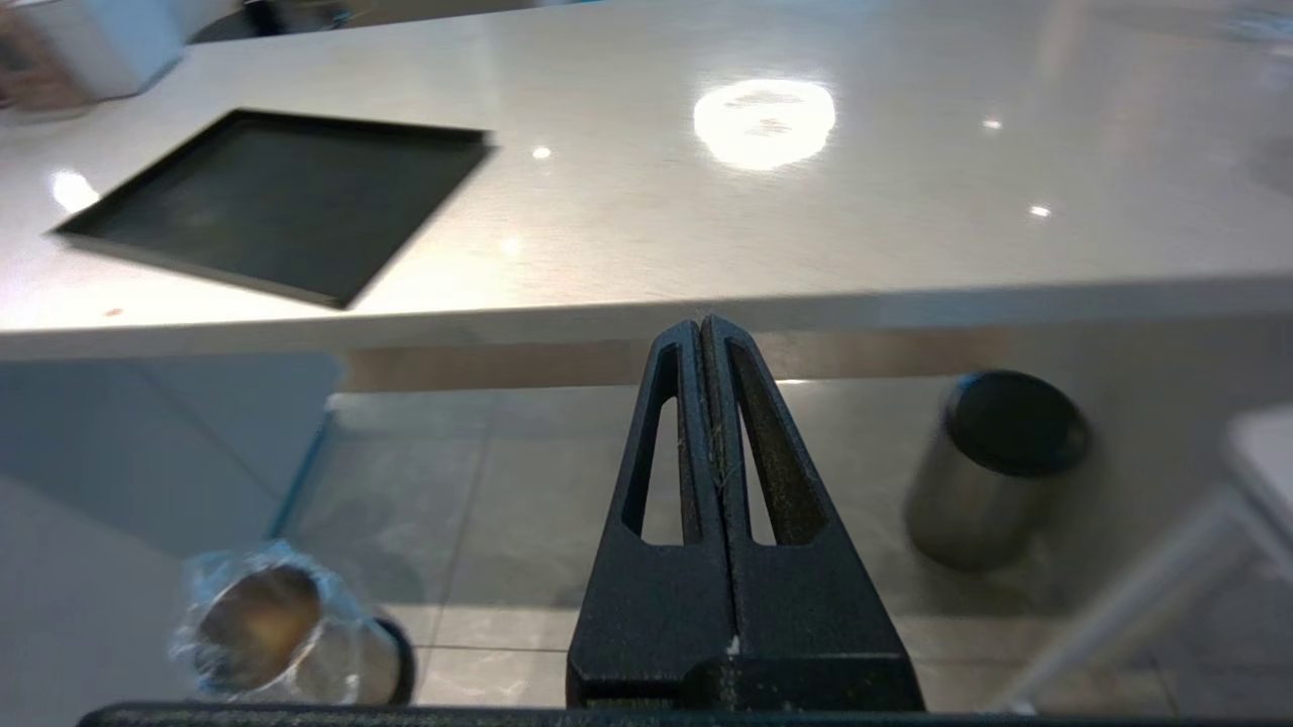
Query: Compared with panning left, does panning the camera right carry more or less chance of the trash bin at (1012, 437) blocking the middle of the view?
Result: More
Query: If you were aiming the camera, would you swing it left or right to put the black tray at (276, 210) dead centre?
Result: Left
